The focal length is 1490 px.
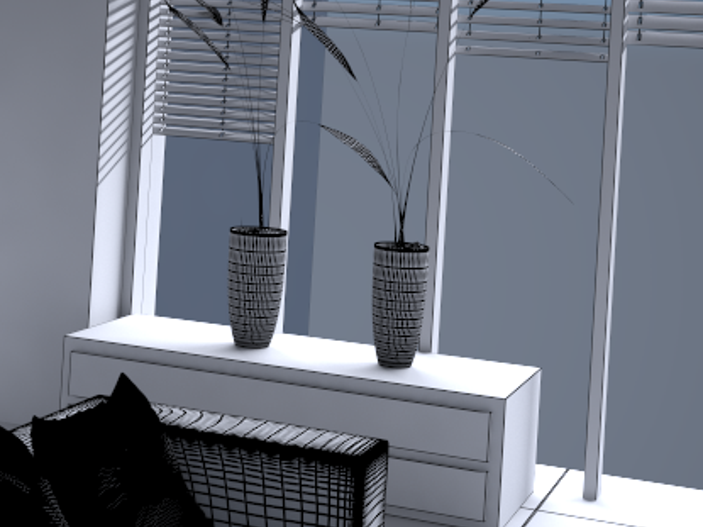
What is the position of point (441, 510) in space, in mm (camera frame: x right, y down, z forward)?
(297, 813, 5202)

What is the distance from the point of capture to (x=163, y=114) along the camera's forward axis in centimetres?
618

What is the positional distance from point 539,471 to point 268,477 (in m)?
2.23

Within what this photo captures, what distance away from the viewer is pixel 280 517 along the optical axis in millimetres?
3960

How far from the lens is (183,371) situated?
5462 millimetres

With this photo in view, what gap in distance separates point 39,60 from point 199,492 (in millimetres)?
2477

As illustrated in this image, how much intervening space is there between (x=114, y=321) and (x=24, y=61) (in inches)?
43.1

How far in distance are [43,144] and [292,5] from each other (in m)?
1.14

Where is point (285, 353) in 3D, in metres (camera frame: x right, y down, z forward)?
(-0.24, 0.32, 5.59)

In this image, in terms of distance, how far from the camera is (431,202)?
18.7 ft

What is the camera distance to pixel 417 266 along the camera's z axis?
5.39m

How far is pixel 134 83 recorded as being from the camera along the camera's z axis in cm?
606

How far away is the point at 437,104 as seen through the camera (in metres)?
5.66

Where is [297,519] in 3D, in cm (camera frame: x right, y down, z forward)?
(-14, 64, 395)

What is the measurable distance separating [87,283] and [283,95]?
107cm

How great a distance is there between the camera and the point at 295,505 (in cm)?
394

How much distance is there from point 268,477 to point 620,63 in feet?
7.46

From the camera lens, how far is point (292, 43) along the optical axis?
5834 mm
